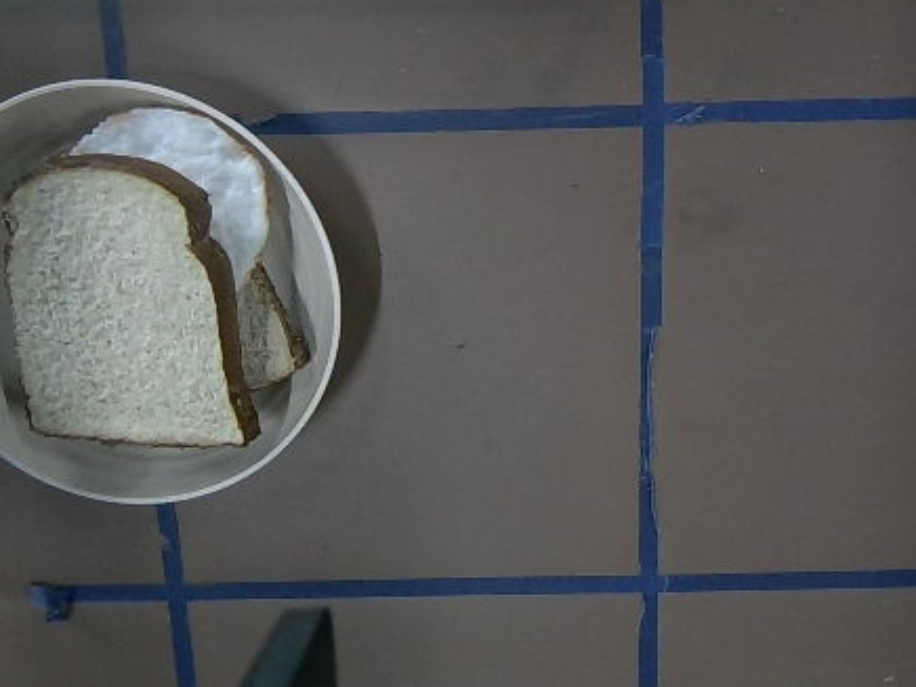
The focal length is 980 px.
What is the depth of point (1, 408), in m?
0.461
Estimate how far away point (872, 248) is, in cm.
46.2
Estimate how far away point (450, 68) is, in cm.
44.5
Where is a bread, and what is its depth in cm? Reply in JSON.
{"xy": [120, 284], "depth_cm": 43.3}
